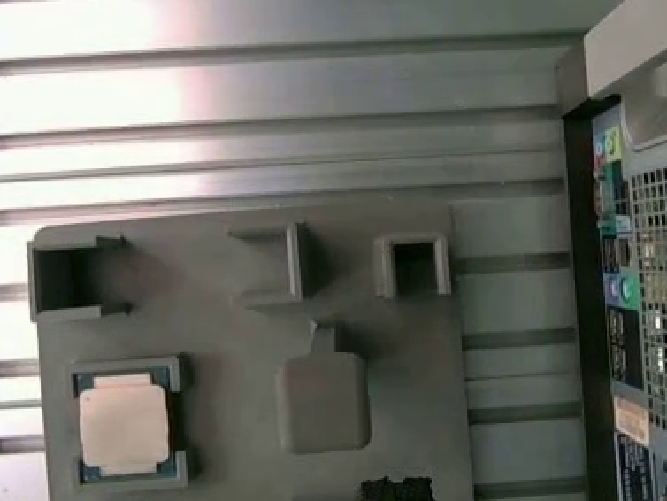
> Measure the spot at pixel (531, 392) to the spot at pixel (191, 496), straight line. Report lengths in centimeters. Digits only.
18.5
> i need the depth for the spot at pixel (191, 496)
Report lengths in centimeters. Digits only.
36.5
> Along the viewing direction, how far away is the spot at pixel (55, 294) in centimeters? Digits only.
34.5
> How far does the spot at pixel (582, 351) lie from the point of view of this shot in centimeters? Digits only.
35.3
